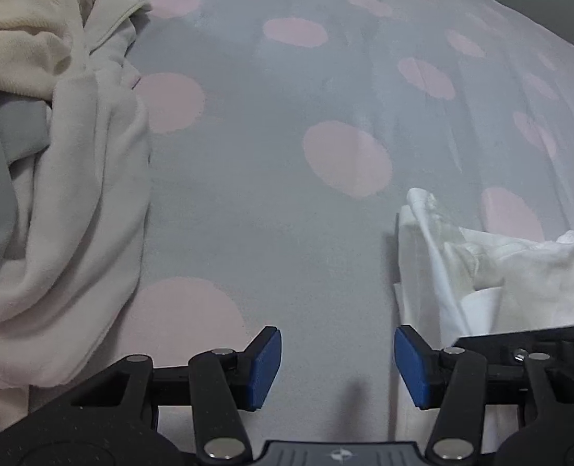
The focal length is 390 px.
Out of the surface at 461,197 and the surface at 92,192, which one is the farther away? the surface at 461,197
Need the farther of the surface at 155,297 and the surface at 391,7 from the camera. the surface at 391,7
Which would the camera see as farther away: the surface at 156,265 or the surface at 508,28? the surface at 508,28
